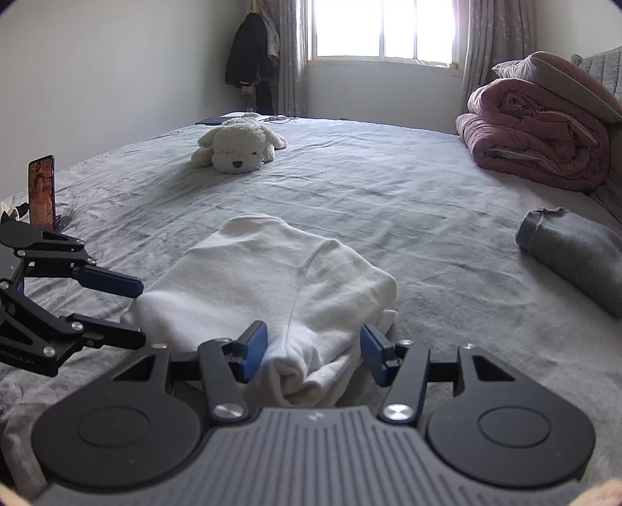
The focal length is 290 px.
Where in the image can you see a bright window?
[383, 28]

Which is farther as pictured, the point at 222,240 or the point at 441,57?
the point at 441,57

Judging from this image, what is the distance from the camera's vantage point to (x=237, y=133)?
57.4cm

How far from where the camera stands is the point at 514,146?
666 millimetres

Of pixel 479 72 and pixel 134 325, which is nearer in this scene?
pixel 134 325

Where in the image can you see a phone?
(40, 191)

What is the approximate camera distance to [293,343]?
5.91 inches

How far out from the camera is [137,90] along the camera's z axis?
1.523 metres

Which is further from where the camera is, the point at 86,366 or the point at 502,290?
the point at 502,290

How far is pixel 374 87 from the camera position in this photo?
85.92 inches

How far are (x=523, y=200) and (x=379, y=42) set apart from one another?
2375 mm

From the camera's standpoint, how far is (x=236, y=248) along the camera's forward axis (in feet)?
0.825

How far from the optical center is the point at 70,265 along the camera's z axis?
0.162 meters

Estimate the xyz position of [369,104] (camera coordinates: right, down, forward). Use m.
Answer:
(0.494, -1.363, 2.268)

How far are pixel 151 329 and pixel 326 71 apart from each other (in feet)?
9.020

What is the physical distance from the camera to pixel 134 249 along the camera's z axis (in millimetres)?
332

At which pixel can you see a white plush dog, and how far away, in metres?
(237,146), 0.584 metres

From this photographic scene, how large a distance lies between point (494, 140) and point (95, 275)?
945mm

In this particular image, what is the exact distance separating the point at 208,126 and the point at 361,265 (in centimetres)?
154.3

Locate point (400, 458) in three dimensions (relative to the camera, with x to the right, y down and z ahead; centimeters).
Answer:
(1.5, 3.5, 4.0)
